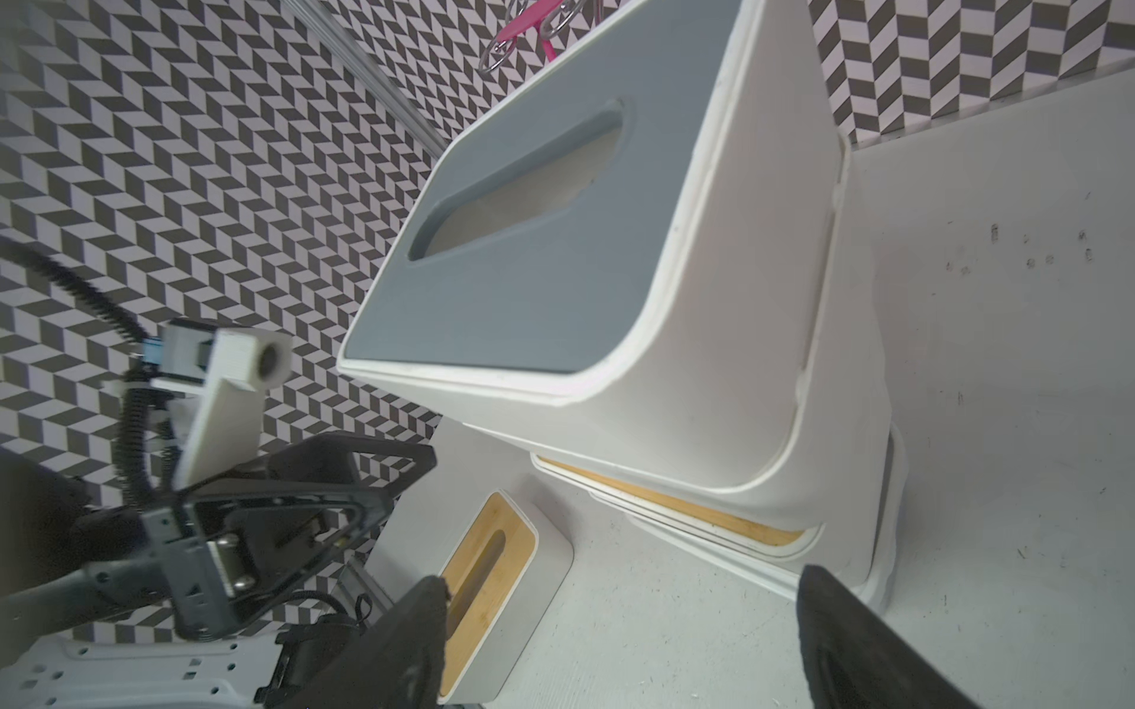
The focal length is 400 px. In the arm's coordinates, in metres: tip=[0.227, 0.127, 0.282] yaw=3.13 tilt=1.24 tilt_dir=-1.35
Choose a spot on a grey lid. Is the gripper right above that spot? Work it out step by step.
Grey lid: at (529, 299)
Spot straight below the gripper: (821, 687)
Error right in the image ≈ 0.003 m
Error up in the image ≈ 0.056 m
Image right, in the arm's axes = (cos(yaw), sin(yaw)) = (cos(3.13), sin(3.13)) = (-1.000, 0.012)
Image up, in the arm's axes = (-sin(yaw), cos(yaw)) = (-0.012, -1.000)
Move = error right × image right + error up × image up = 0.003 × (-1.000, 0.012) + 0.056 × (-0.012, -1.000) = (-0.004, -0.056) m
Goal = tip + move = (0.227, 0.127) + (-0.004, -0.056) = (0.223, 0.071) m
Distance to move = √((-0.004)² + (-0.056)²) = 0.056 m
Lined up (within 0.02 m)? 0.056 ≥ 0.02, so no
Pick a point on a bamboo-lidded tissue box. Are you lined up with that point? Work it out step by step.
Bamboo-lidded tissue box: at (510, 559)
Spot straight below the gripper: (821, 687)
Error right in the image ≈ -0.274 m
Error up in the image ≈ 0.110 m
Image right, in the arm's axes = (cos(yaw), sin(yaw)) = (cos(3.13), sin(3.13)) = (-1.000, 0.012)
Image up, in the arm's axes = (-sin(yaw), cos(yaw)) = (-0.012, -1.000)
Move = error right × image right + error up × image up = -0.274 × (-1.000, 0.012) + 0.110 × (-0.012, -1.000) = (0.273, -0.113) m
Goal = tip + move = (0.227, 0.127) + (0.273, -0.113) = (0.500, 0.014) m
Distance to move = √(0.273² + (-0.113)²) = 0.295 m
Lined up (within 0.02 m)? 0.295 ≥ 0.02, so no
